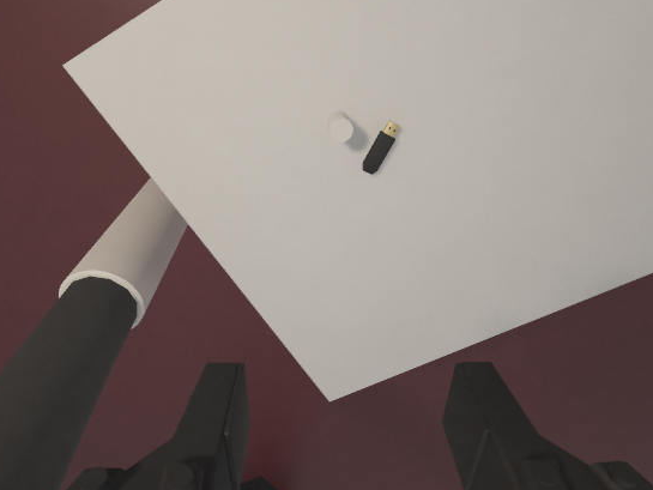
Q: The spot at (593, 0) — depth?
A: 0.360 meters
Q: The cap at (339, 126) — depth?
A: 0.368 meters
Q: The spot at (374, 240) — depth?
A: 0.463 meters
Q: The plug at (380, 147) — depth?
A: 0.402 meters
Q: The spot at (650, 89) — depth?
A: 0.400 meters
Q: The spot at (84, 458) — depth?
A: 1.558 meters
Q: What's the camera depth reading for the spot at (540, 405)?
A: 1.593 meters
